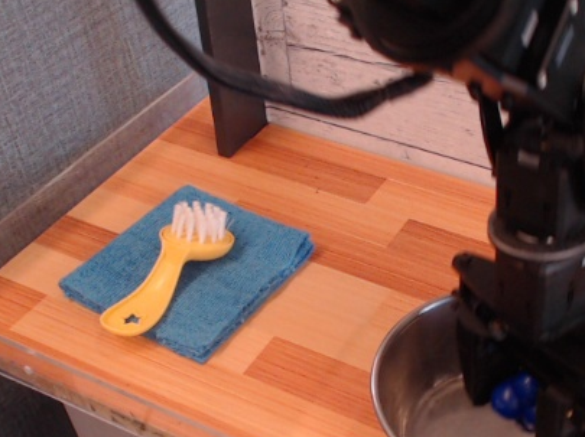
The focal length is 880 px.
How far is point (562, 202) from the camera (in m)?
0.302
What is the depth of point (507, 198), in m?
0.316
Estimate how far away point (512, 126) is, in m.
0.320
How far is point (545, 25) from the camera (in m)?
0.251
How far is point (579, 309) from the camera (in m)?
0.346
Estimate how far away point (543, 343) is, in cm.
34.1
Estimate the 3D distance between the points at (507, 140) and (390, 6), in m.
0.102
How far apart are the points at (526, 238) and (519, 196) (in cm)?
1.6
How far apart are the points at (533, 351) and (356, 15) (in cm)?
16.9
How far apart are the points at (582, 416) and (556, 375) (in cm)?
1.9
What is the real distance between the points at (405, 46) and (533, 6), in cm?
4.6
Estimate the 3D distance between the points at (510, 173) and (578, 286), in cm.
5.6
